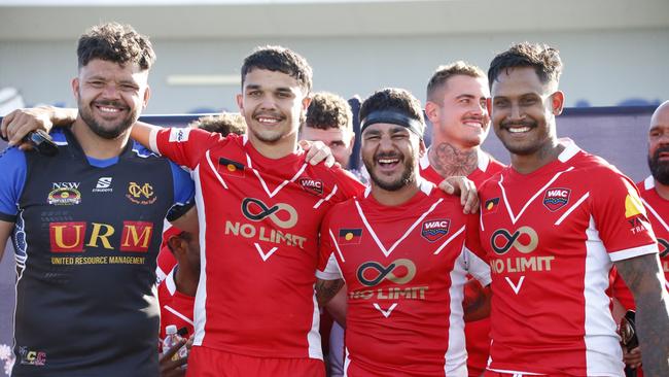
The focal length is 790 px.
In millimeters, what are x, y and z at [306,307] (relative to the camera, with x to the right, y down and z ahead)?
(-139, 586, 3898)

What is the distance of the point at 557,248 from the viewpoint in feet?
11.2

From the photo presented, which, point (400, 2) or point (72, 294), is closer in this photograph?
point (72, 294)

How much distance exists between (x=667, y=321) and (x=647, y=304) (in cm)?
10

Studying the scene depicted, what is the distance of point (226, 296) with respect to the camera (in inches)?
150

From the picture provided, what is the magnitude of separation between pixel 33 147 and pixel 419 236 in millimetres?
1849

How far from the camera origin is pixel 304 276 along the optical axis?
392 cm

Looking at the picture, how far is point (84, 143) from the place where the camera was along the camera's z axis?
377 centimetres

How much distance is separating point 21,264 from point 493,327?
2.17 metres

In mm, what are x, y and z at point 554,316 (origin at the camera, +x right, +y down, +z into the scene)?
(933, 544, 3357)

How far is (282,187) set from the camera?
157 inches

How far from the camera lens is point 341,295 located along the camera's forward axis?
4.23 metres

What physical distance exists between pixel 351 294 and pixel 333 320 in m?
0.83

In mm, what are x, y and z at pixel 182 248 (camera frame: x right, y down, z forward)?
(-855, 339, 4453)

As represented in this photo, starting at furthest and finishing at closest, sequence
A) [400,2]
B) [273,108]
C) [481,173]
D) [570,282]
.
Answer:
[400,2]
[481,173]
[273,108]
[570,282]

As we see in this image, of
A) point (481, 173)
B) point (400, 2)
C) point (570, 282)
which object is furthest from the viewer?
point (400, 2)

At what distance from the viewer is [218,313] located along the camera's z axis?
150 inches

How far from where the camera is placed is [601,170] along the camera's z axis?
3406 mm

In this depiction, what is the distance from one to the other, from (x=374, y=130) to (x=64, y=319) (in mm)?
1725

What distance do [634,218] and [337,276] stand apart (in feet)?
4.90

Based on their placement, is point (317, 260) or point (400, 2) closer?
point (317, 260)

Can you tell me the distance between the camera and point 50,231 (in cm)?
355

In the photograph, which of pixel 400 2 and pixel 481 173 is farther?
pixel 400 2
